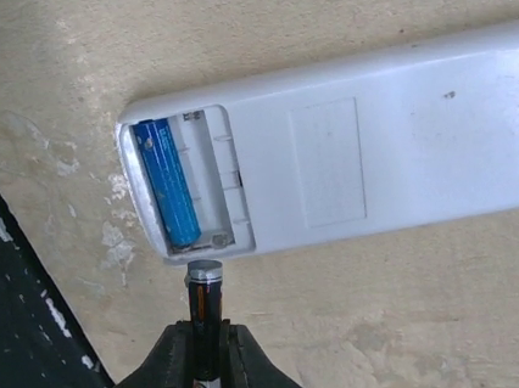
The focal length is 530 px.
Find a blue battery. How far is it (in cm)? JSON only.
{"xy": [154, 136], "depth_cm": 15.2}
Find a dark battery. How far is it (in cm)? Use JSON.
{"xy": [204, 277], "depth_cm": 14.1}
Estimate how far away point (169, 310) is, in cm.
20.0
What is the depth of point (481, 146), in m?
0.147
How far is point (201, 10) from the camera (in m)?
0.147
